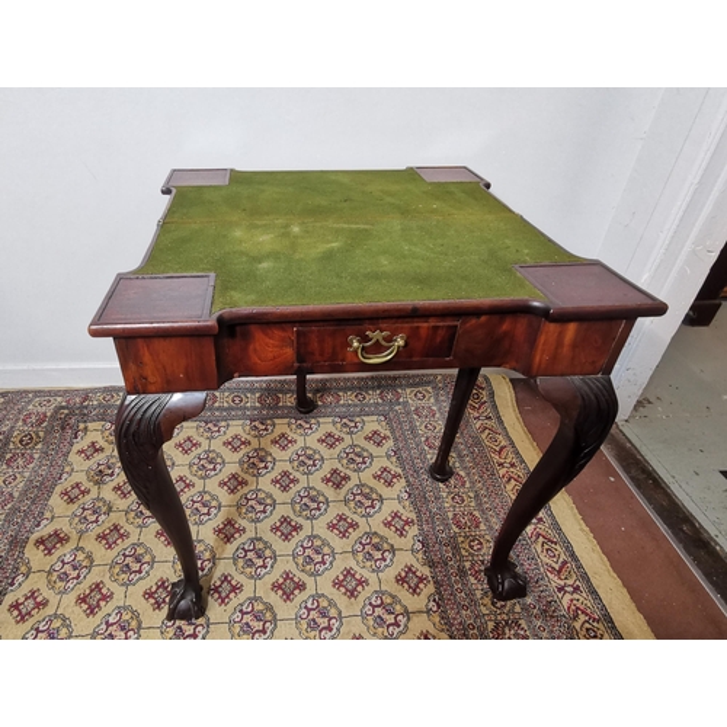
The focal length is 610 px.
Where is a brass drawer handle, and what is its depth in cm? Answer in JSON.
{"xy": [380, 339], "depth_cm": 95.6}
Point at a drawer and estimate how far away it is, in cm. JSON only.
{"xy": [374, 342], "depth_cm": 96.7}
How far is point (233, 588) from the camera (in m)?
1.374
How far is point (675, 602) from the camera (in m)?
1.404
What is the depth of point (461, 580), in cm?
141.7
